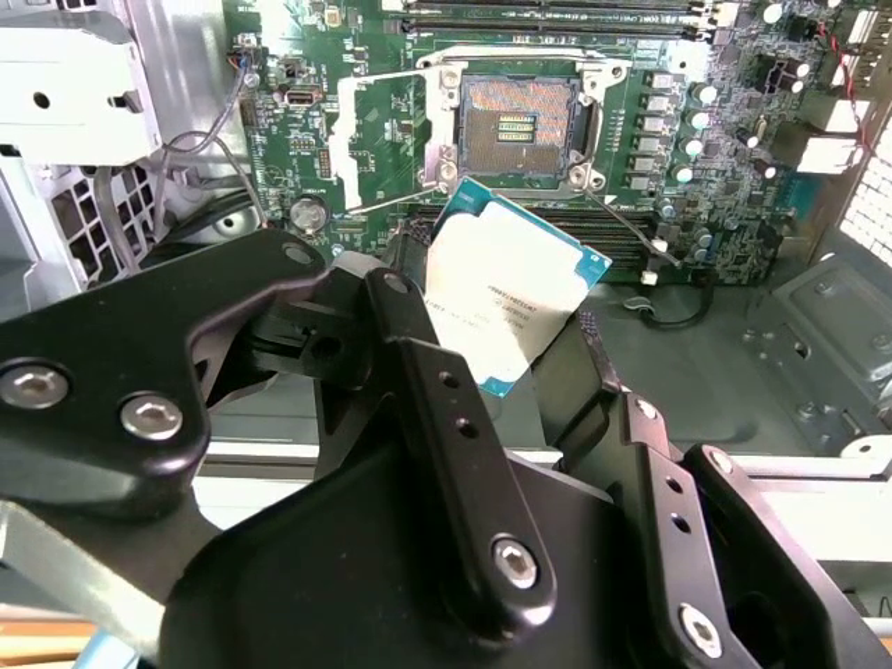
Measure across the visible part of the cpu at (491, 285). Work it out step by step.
True size ≈ 4.1 cm
Edges: (432, 243), (557, 332)
Size in the image = √((557 - 432)² + (332 - 243)²) = 153 px
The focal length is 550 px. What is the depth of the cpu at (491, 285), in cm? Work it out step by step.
Depth = focal length × true size / size in the image = 550 × 4.1 / 153 = 14.7 cm
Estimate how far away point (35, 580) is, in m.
0.06
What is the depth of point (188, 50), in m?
0.28
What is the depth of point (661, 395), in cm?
26.1
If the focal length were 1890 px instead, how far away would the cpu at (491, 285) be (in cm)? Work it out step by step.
Depth = focal length × true size / size in the image = 1890 × 4.1 / 153 = 50.6 cm
